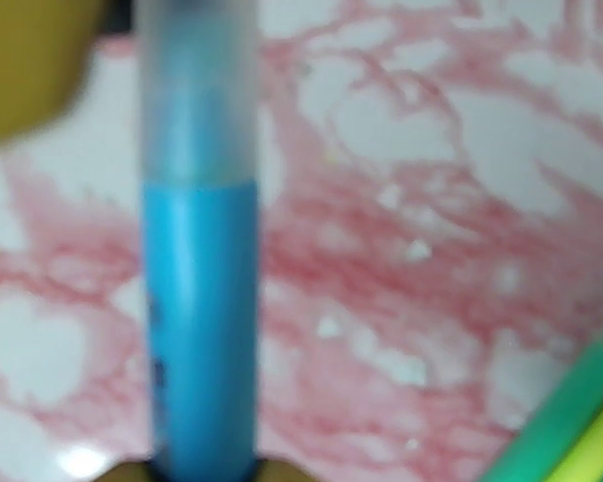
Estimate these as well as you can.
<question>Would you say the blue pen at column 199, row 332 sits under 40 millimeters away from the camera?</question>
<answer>no</answer>
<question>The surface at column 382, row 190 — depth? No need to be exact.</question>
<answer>211 millimeters</answer>
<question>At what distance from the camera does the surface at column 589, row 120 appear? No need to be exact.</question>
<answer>195 millimeters</answer>
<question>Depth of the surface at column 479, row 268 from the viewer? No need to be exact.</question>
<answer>199 millimeters</answer>
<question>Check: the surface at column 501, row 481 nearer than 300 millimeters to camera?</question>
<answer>yes</answer>
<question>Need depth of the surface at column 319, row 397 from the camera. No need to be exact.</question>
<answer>205 millimeters</answer>
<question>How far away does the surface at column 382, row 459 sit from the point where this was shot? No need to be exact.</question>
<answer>197 millimeters</answer>
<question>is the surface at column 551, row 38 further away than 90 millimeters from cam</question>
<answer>yes</answer>
